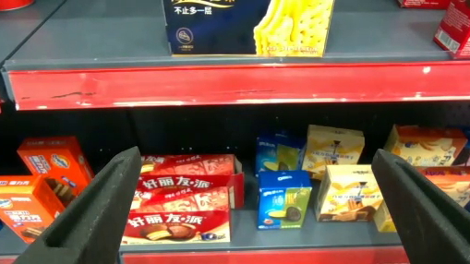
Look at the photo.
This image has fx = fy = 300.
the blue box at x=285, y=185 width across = 9.7 cm.
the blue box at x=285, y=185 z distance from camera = 56.9 cm.
